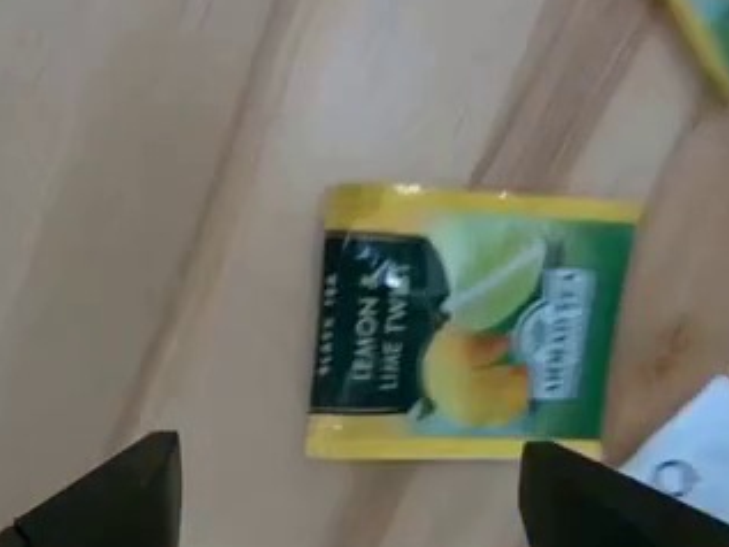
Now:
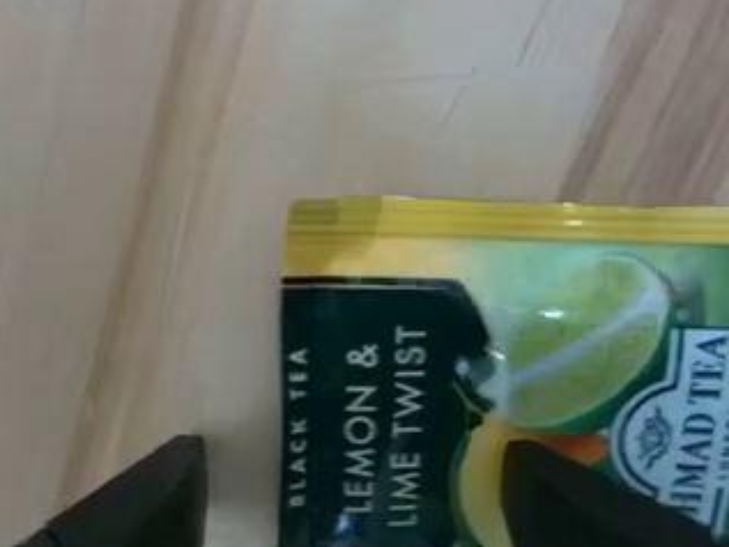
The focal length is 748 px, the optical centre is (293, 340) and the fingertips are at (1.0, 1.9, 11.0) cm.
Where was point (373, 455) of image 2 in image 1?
[373, 343]
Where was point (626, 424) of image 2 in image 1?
[523, 325]
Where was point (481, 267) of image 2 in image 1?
[440, 228]
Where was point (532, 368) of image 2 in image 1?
[470, 291]
